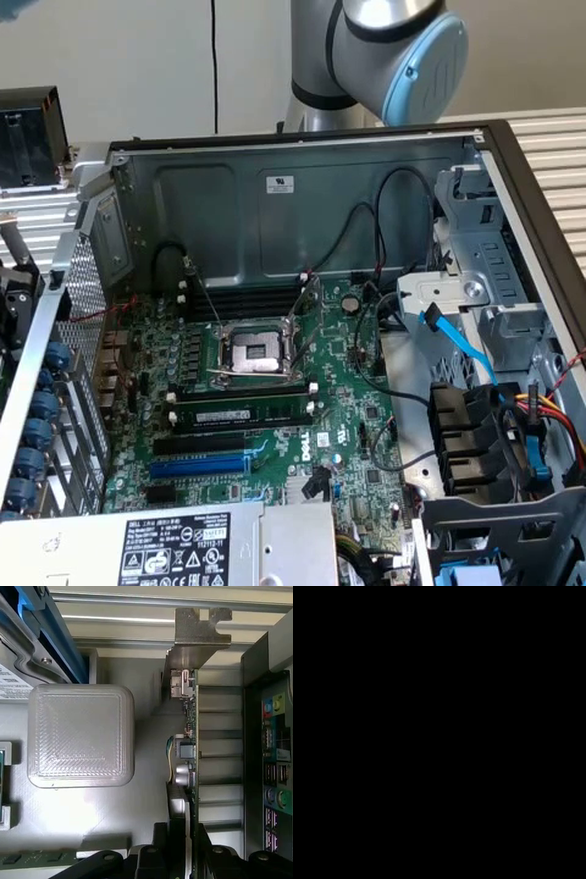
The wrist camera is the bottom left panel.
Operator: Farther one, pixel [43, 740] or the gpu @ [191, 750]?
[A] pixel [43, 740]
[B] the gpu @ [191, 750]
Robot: [B] the gpu @ [191, 750]
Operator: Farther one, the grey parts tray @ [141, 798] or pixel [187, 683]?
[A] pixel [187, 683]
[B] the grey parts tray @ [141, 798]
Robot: [B] the grey parts tray @ [141, 798]
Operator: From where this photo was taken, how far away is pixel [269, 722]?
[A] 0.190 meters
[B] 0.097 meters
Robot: [A] 0.190 meters
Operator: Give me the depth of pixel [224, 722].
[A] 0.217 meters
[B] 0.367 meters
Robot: [A] 0.217 meters
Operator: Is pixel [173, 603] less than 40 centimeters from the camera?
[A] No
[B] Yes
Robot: [B] Yes
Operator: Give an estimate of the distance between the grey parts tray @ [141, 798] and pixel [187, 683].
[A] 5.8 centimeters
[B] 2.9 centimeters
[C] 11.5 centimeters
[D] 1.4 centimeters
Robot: [C] 11.5 centimeters
